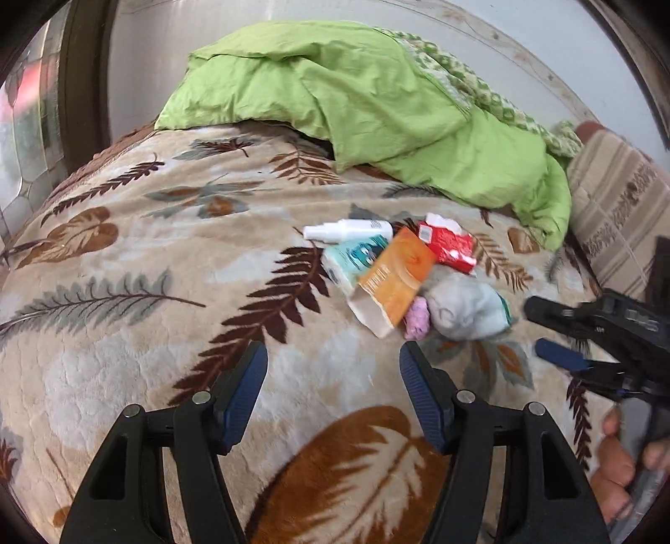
How far back from the lens is the orange carton at (395, 280)? Roughly is fine.
Answer:
It's about 8 inches away.
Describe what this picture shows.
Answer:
A gripper with two dark fingers faces a bed with a leaf-patterned cover, where a small pile of items lies in front of a crumpled green quilt, and a hand holds another black tool at the right.
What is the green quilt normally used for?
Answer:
Keeping warm in bed
How far does the crumpled green quilt at (376, 104) sit from the bed at (126, 259)? Roughly is fine.
Answer:
It's about 17 inches.
Find the real distance, not the image one, between the surface at (461, 361) and the torn red packet at (450, 245). Roughly is fine.
Answer:
Roughly 7 inches.
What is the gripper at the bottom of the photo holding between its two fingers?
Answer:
It is not holding anything; its two fingers are open and apart.
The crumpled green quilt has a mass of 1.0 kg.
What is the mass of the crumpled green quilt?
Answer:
1.0 kg
